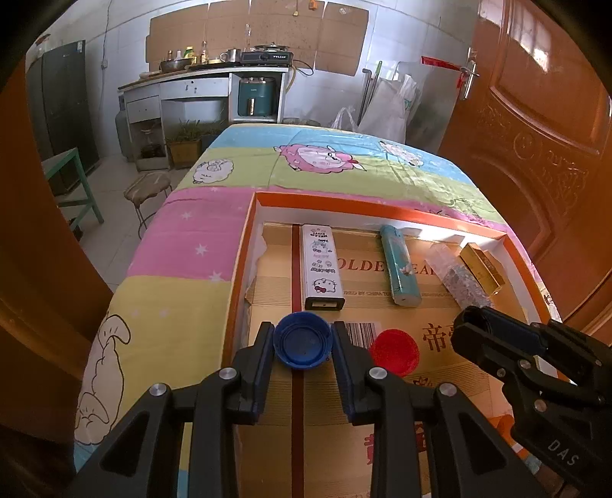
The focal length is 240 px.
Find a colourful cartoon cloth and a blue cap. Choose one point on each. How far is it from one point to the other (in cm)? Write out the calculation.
Colourful cartoon cloth: at (160, 331), depth: about 12.8 cm
Blue cap: at (302, 336), depth: about 12.2 cm
Difference across the image: about 9.3 cm
Depth difference = 12.8 - 12.2 = 0.6 cm
Distance = sqrt(difference across the image^2 + depth difference^2) = sqrt(9.3^2 + 0.6^2) = 9.3 cm
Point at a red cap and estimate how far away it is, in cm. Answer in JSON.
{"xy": [394, 351], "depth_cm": 12.6}
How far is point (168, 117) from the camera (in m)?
1.217
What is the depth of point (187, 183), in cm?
24.1
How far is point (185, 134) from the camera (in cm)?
139.1
